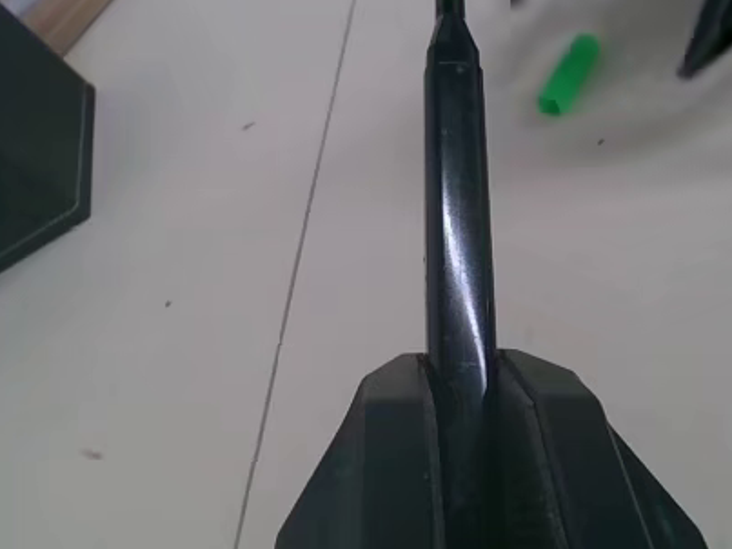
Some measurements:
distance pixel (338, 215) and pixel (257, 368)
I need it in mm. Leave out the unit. 70
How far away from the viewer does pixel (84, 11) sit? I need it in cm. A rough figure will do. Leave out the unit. 52
